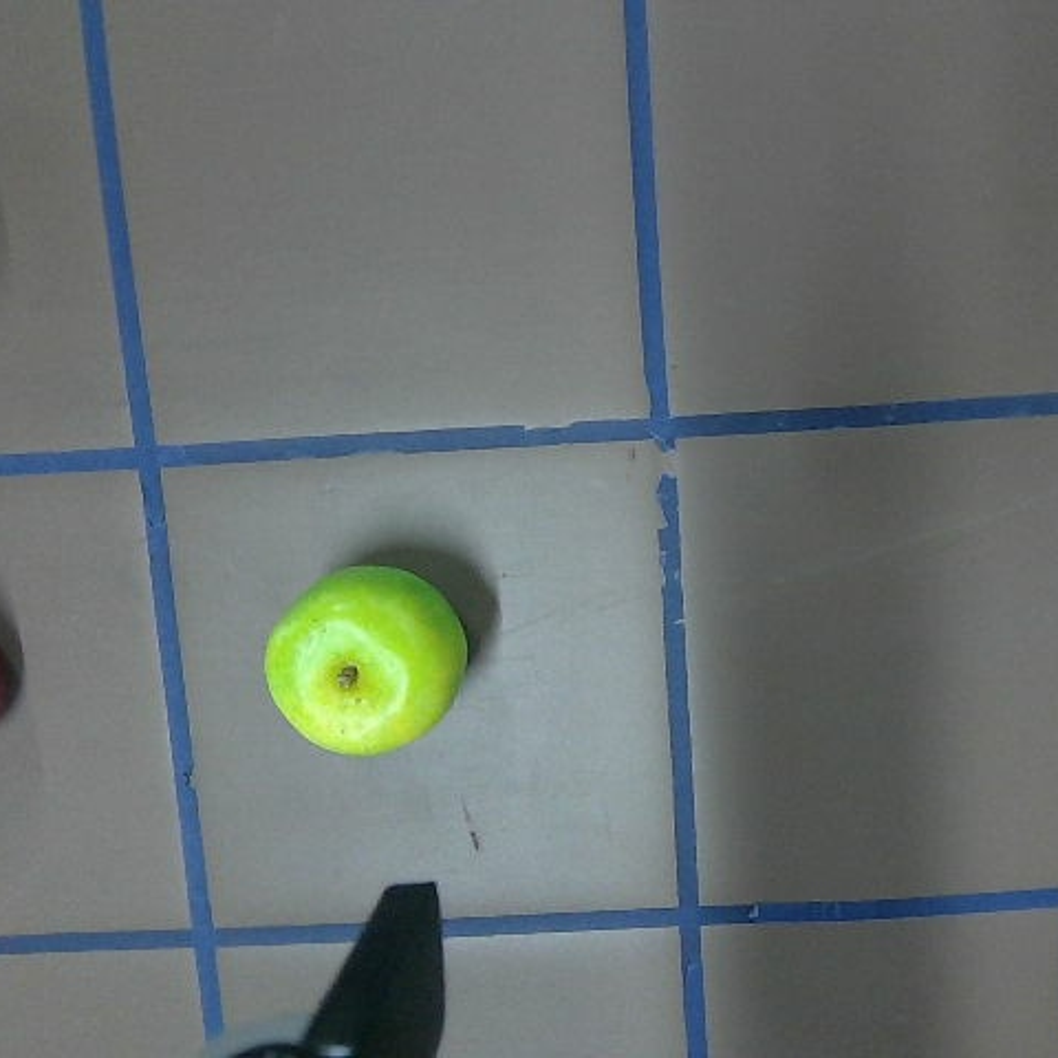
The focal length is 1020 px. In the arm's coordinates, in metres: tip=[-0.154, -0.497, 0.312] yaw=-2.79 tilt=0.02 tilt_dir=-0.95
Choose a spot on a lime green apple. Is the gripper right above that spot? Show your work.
Lime green apple: at (369, 657)
Spot straight below the gripper: (703, 594)
Error right in the image ≈ -0.139 m
Error up in the image ≈ -0.014 m
Image right, in the arm's axes = (cos(yaw), sin(yaw)) = (cos(-2.79), sin(-2.79)) = (-0.939, -0.344)
Image up, in the arm's axes = (-sin(yaw), cos(yaw)) = (0.344, -0.939)
Move = error right × image right + error up × image up = -0.139 × (-0.939, -0.344) + (-0.014) × (0.344, -0.939) = (0.126, 0.061) m
Goal = tip + move = (-0.154, -0.497) + (0.126, 0.061) = (-0.028, -0.436) m
Distance to move = √(0.126² + 0.061²) = 0.140 m
Lined up (within 0.02 m)? 0.140 ≥ 0.02, so no
